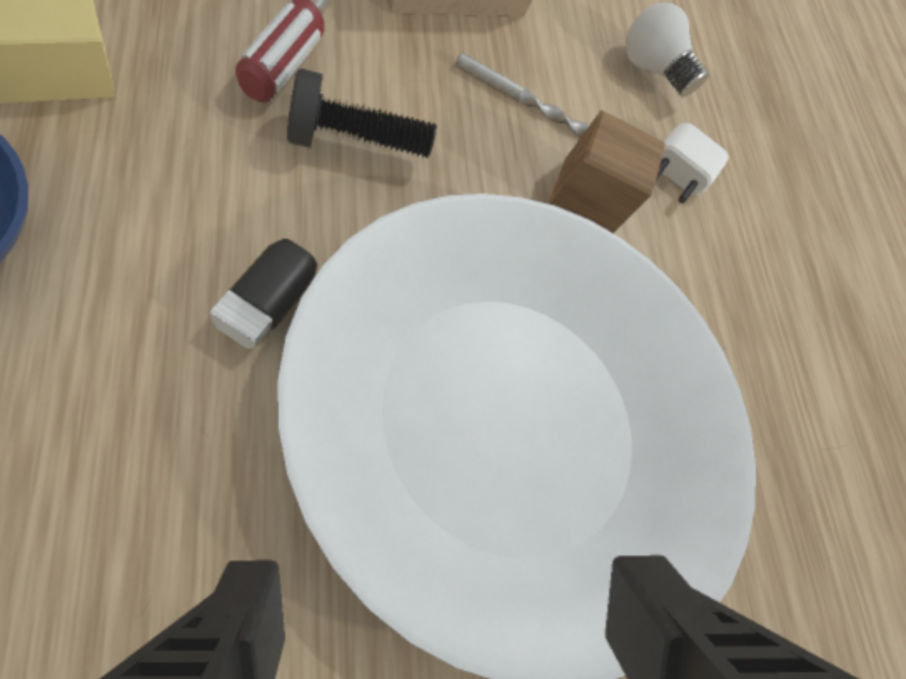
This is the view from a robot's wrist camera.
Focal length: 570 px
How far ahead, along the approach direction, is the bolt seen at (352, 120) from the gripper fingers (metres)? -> 0.177 metres
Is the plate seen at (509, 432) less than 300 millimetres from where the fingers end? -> yes
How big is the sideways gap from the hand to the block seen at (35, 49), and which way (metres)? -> 0.149 metres to the left
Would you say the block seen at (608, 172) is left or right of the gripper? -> right
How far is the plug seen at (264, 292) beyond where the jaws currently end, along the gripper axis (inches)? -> 4.8 inches
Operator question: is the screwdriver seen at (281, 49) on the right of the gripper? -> no
